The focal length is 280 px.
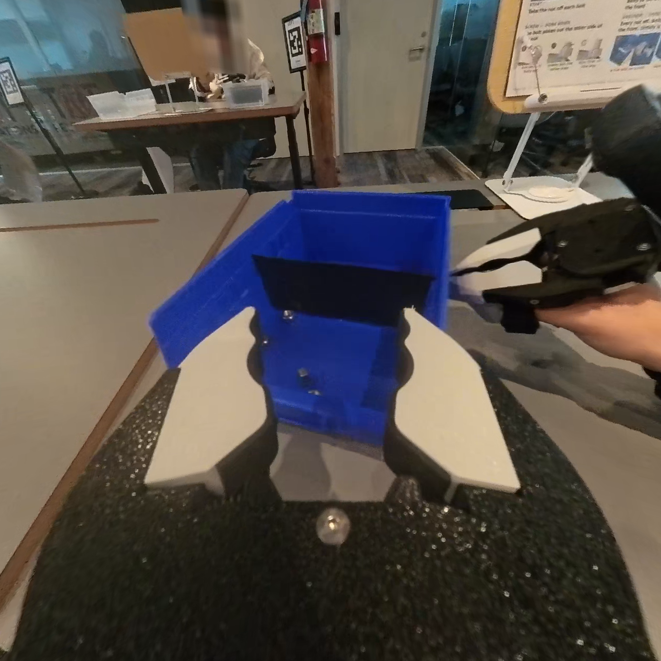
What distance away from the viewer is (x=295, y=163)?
75.55 inches

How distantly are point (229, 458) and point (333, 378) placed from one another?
8.79 inches

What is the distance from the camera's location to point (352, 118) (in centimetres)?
331.7

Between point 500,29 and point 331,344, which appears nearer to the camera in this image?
point 331,344

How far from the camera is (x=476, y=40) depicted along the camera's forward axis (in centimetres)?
286.8

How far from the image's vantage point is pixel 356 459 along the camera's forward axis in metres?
0.230

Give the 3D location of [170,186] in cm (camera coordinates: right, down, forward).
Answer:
(-125.2, -112.3, 221.5)

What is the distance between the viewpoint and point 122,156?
12.573ft

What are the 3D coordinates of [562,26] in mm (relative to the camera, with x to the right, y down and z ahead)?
(340, -444, 413)

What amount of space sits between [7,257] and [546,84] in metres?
0.954

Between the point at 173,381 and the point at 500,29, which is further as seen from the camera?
the point at 500,29

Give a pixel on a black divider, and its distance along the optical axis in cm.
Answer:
(343,291), 31.2 cm

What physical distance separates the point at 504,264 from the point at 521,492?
0.237m

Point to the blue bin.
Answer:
(212, 291)

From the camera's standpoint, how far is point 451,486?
0.062 meters

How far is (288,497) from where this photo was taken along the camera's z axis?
0.700 ft

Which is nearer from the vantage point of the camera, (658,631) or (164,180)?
(658,631)

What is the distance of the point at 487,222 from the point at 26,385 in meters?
0.688

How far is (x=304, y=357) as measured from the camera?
0.305 m
